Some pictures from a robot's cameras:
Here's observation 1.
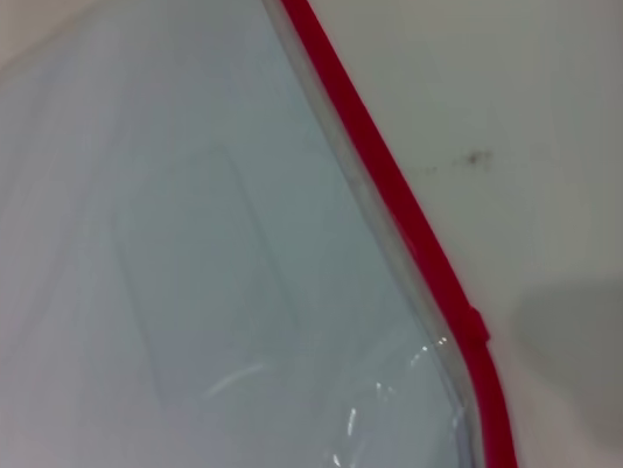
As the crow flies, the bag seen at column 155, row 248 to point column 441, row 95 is 0.119 metres.
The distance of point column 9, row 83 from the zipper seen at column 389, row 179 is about 0.199 metres.
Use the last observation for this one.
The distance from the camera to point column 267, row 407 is 0.233 metres.
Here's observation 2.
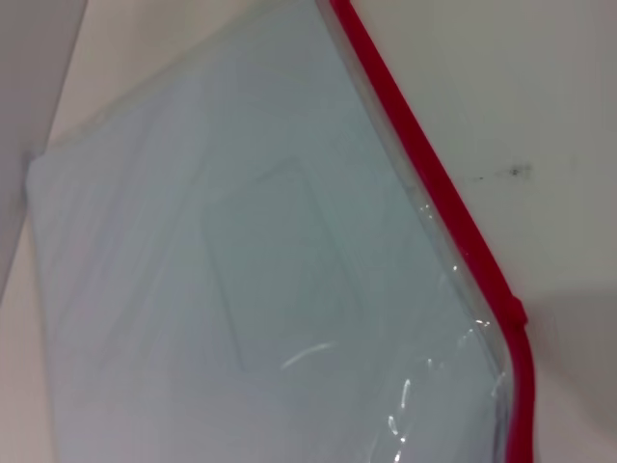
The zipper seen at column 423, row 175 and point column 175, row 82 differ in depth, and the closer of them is the zipper seen at column 423, row 175.
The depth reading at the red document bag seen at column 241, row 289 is 0.260 metres.
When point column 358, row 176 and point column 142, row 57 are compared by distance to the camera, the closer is point column 358, row 176.
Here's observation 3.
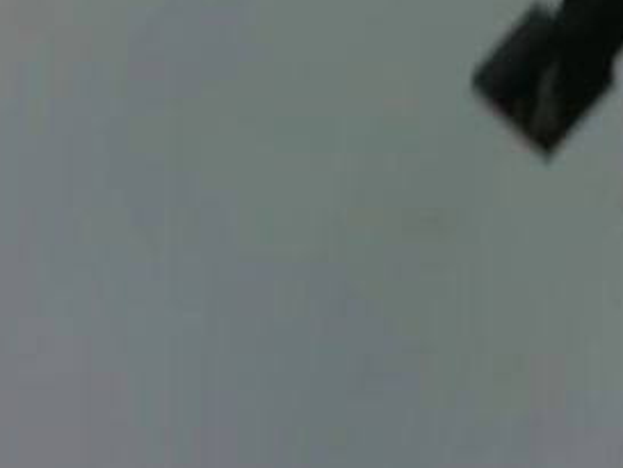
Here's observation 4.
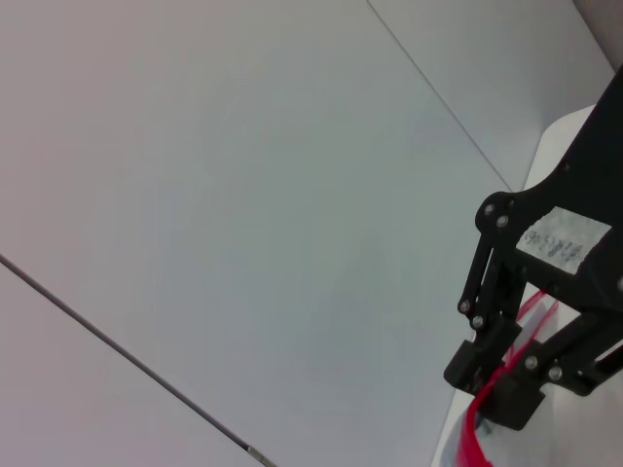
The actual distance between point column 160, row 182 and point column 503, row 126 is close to 0.418 metres.
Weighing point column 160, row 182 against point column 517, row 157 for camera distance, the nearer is point column 160, row 182.
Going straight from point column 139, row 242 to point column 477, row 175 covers 0.372 metres.
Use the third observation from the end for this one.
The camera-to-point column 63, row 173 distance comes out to 0.346 metres.
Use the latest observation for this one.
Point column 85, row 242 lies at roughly 0.335 metres from the camera.
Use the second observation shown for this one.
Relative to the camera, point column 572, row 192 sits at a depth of 0.211 metres.
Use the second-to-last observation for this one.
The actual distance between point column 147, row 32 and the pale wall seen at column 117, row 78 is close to 0.019 metres.
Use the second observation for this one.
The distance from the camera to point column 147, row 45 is 0.353 metres.
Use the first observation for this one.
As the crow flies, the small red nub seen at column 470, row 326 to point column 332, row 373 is 0.046 metres.
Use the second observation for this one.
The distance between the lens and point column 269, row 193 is 0.272 metres.
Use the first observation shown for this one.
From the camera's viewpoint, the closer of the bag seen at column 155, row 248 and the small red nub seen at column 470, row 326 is the small red nub.
